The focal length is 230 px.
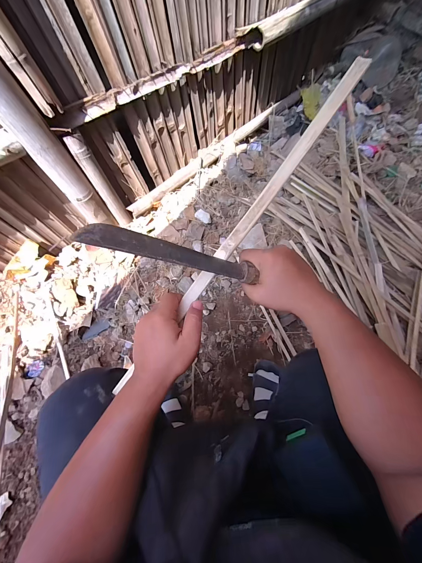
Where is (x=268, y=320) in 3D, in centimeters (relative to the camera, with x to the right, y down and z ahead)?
(19.1, 12.7, 77.3)

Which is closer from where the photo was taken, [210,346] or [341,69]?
[210,346]

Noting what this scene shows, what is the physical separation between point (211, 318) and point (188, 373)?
0.615ft

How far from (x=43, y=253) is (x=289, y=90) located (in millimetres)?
1249

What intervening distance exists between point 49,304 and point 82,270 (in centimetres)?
15.0

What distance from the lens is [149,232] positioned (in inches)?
33.33

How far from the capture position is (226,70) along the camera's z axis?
30.91 inches

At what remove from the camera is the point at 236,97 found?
0.889 metres

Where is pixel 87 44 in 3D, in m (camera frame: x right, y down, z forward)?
(-0.272, -0.522, 0.519)

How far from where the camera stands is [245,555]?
0.242 m

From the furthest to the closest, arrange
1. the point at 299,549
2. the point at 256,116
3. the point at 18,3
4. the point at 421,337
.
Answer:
1. the point at 256,116
2. the point at 421,337
3. the point at 18,3
4. the point at 299,549

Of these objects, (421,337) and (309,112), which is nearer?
(421,337)

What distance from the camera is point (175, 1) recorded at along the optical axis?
56.8 centimetres

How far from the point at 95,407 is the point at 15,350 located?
55.6 cm

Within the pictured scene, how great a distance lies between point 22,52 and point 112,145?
0.266 metres

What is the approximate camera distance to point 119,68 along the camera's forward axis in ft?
1.915

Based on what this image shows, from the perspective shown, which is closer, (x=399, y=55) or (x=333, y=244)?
(x=333, y=244)

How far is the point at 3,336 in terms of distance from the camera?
728mm

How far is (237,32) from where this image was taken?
2.334 feet

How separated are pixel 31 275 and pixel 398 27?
1.843 meters

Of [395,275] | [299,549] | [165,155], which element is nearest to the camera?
[299,549]

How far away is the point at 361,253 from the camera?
75.2 cm

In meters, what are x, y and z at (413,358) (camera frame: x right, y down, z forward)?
(0.558, 0.213, 0.647)
